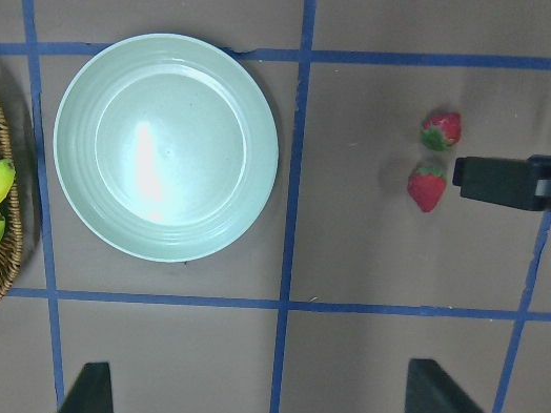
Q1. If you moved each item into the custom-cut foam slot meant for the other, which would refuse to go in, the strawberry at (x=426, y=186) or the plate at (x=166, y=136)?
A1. the plate

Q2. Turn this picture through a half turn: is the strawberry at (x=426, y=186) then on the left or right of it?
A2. left

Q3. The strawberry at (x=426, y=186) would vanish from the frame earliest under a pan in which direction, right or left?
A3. left

